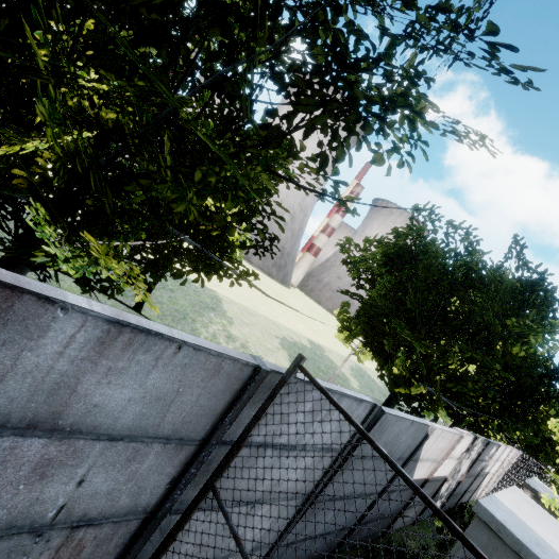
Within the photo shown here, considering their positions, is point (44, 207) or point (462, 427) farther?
point (462, 427)

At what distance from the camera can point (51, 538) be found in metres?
2.93

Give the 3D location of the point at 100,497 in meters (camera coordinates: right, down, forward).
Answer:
(-1.51, 1.86, 3.03)

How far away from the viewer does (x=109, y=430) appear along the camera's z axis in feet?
9.07

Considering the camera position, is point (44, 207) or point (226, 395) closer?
point (226, 395)

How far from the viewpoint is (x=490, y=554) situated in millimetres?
4996

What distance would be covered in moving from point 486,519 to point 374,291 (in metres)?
7.74

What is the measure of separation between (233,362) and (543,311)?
41.8ft

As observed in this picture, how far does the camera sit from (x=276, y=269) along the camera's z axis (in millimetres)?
78518

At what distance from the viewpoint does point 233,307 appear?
2441 cm

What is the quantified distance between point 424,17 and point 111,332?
2825 millimetres

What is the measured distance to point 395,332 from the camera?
40.8 feet

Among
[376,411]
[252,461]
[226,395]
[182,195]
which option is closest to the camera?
[226,395]

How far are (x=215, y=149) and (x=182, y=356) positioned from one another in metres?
1.66

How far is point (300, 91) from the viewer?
2.66 metres

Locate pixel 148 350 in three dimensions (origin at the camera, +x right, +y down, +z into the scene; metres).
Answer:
(-0.98, 0.53, 2.62)

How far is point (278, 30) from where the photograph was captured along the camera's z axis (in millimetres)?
6243

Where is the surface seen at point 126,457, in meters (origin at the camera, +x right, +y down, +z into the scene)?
(-1.28, 1.50, 2.99)

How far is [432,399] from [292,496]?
27.9 feet

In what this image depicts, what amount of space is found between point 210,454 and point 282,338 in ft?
73.1

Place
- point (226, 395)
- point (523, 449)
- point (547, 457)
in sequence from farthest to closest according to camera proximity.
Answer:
point (523, 449), point (547, 457), point (226, 395)

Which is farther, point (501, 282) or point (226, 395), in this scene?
point (501, 282)

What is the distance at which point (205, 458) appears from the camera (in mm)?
3524
